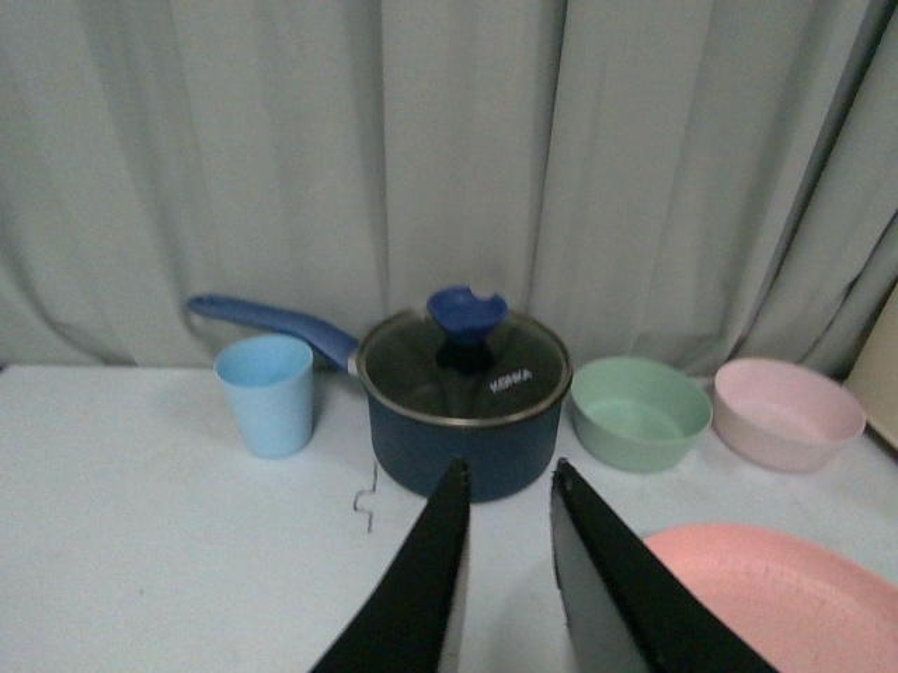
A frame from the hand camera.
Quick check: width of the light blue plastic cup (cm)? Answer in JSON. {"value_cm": 6.5}
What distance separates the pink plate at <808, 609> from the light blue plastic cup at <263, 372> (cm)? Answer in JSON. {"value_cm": 42.8}
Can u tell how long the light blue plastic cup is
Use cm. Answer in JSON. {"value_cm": 10.2}
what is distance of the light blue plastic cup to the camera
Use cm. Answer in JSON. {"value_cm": 47.3}
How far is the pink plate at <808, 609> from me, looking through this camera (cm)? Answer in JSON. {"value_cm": 34.9}
